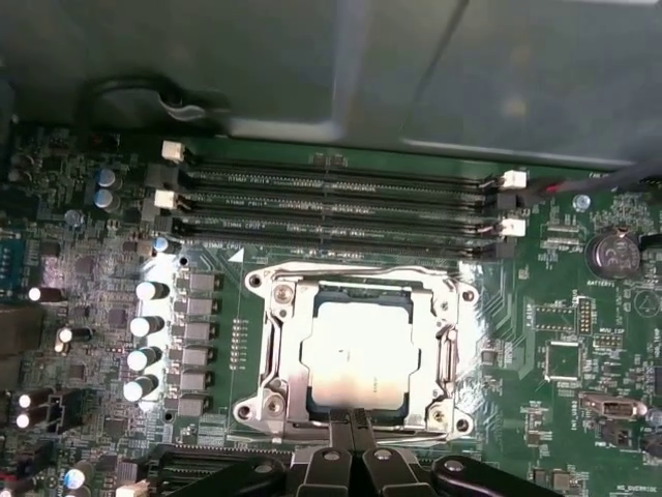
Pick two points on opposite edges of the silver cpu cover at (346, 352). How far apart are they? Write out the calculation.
Physical size ≈ 8.3 cm
Edges: (262, 350), (457, 356)
Size in the image = √((457 − 262)² + (356 − 350)²) = 195 px
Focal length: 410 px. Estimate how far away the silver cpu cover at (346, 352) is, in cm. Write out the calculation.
Depth = focal length × physical size / size in the image = 410 × 8.3 / 195 = 17.5 cm
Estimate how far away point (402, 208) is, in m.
0.183
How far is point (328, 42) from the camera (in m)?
0.117
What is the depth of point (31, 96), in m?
0.157
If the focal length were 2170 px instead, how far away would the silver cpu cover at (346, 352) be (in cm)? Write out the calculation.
Depth = focal length × physical size / size in the image = 2170 × 8.3 / 195 = 92.4 cm
